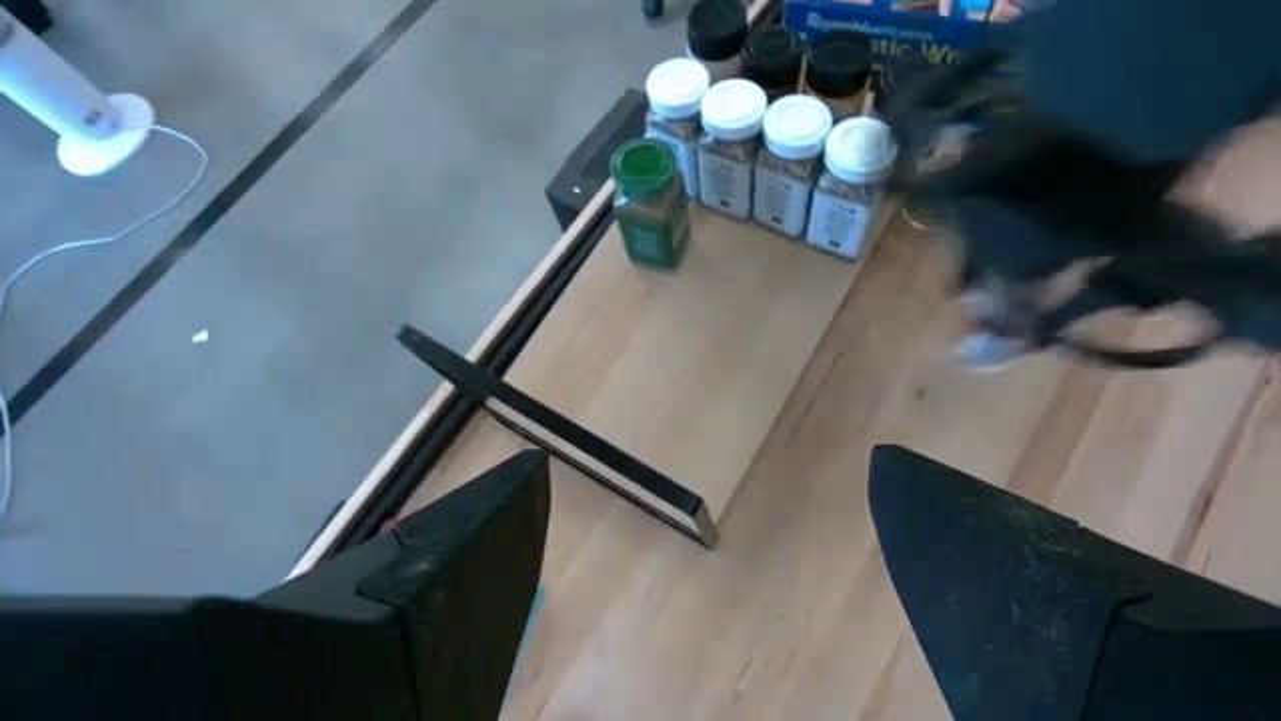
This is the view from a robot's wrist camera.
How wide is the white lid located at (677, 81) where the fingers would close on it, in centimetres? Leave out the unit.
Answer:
4.2
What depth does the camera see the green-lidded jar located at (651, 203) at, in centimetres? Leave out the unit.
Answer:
43.6
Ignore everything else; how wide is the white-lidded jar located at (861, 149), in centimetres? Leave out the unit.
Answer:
4.0
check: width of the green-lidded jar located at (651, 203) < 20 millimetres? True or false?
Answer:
false
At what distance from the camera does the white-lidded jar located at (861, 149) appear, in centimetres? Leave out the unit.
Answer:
41.0
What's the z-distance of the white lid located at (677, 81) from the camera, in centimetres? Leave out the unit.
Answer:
45.3
